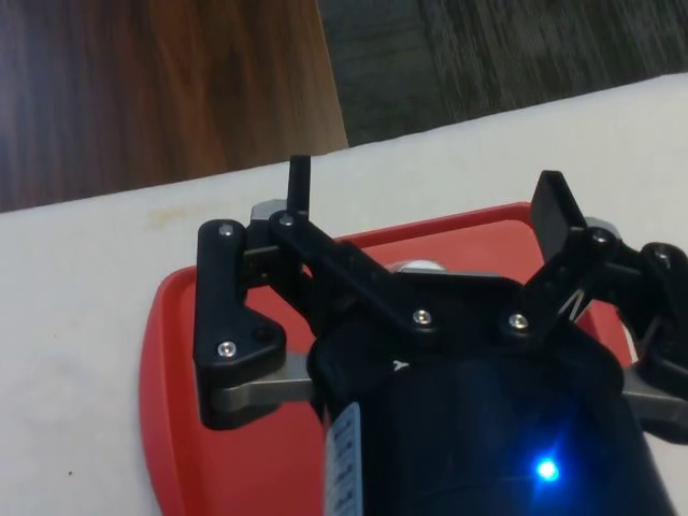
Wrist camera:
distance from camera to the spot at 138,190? 0.599m.
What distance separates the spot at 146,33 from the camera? I'd say 0.717m.
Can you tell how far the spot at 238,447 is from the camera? Looks like 0.535m.
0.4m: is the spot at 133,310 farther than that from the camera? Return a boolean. true
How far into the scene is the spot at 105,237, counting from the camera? It's roughly 0.586m from the lens.
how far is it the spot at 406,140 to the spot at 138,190 approx 0.252m
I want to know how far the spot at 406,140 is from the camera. 0.613m, roughly.
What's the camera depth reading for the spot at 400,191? Depth: 0.597m.
